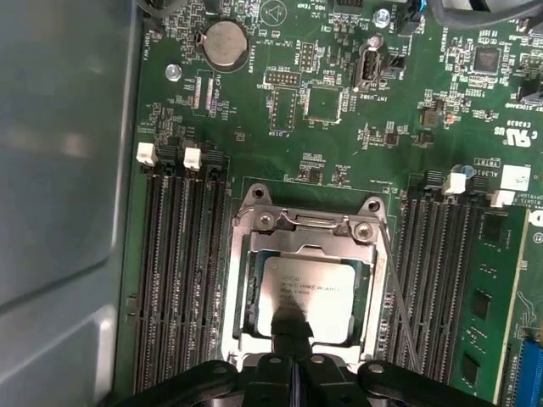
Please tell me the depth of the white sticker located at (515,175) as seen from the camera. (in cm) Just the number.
16.2
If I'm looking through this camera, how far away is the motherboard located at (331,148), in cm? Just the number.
16.2
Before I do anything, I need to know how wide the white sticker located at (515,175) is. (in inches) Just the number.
0.5
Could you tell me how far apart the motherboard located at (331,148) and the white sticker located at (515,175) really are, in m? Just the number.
0.091
